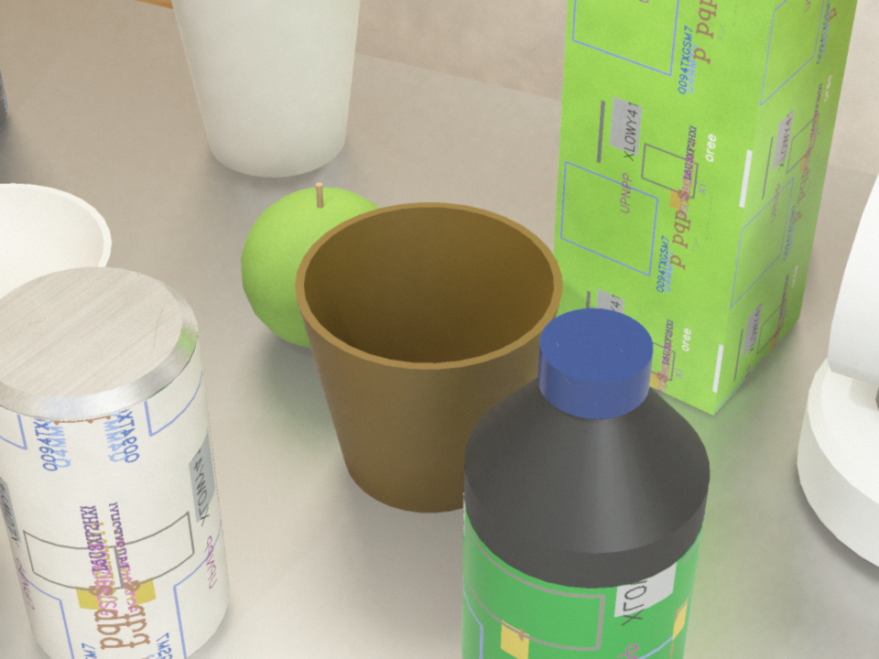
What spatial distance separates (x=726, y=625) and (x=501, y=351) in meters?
0.119

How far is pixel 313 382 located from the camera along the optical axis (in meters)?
0.639

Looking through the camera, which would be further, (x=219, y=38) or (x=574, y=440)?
(x=219, y=38)

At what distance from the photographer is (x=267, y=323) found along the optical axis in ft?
2.081

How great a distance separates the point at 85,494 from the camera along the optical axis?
0.471 m

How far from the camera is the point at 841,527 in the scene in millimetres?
567

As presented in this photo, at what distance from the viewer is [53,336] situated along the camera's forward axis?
1.547ft

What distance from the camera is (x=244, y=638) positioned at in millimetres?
543

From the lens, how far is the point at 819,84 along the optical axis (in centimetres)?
57.5

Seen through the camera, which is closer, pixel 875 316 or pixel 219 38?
pixel 875 316

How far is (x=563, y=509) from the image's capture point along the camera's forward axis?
0.439 m

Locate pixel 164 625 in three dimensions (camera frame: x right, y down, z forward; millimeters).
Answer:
(-86, 92, 515)

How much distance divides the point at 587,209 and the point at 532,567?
19.3 cm

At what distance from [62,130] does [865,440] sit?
1.327ft

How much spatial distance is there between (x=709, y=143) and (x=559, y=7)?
647 millimetres

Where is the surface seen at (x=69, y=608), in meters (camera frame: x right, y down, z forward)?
(-0.113, 0.085, 0.505)

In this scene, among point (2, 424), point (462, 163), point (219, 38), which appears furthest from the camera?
point (462, 163)
